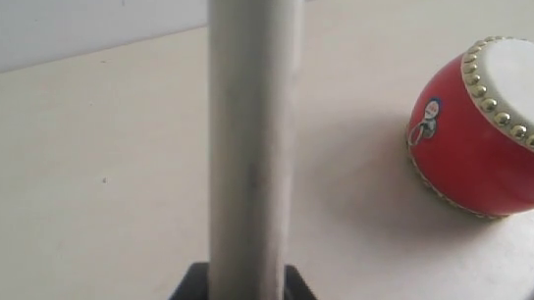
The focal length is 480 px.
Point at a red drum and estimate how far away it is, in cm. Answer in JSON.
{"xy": [483, 132], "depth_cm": 35.0}
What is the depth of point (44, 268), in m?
0.310
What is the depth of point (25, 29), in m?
0.370
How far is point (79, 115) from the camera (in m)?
0.381
